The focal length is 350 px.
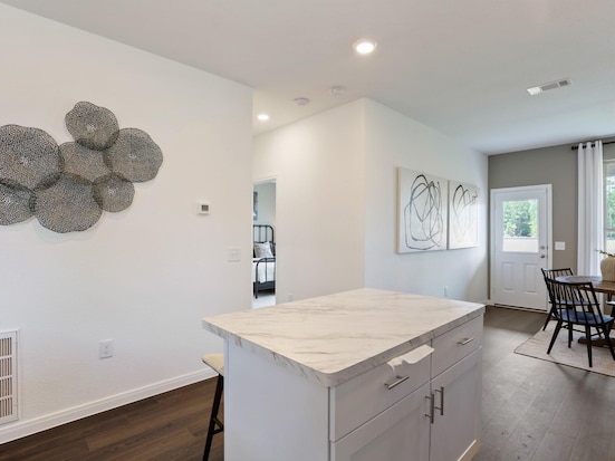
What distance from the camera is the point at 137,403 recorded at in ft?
8.35

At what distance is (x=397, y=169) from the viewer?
158 inches

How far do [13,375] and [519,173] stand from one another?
6.75 meters

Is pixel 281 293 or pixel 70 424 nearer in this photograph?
pixel 70 424

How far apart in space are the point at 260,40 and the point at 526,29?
1836 mm

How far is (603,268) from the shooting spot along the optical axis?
154 inches

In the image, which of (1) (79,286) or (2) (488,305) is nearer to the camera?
(1) (79,286)

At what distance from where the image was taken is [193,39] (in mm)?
2503

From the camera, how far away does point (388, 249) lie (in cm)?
392

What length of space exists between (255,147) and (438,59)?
9.64 feet

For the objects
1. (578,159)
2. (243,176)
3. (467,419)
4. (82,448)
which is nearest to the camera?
(467,419)

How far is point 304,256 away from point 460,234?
2.50m

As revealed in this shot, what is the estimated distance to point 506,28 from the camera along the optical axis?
2313 mm

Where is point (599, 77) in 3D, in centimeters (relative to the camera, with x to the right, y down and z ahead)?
(259, -136, 302)

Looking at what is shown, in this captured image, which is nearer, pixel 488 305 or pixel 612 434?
pixel 612 434

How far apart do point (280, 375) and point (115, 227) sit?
194 centimetres

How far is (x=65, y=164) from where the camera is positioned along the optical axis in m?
2.28

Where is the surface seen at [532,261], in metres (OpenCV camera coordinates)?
(3.71, 0.52, 5.63)

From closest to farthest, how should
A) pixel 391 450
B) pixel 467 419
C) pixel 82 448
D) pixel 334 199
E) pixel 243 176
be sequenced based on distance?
pixel 391 450 → pixel 467 419 → pixel 82 448 → pixel 243 176 → pixel 334 199

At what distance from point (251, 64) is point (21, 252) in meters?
2.11

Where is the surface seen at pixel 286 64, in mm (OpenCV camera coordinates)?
(-175, -1378, 2866)

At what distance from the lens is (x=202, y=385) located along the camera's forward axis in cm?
284

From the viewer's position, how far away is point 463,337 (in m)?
1.63
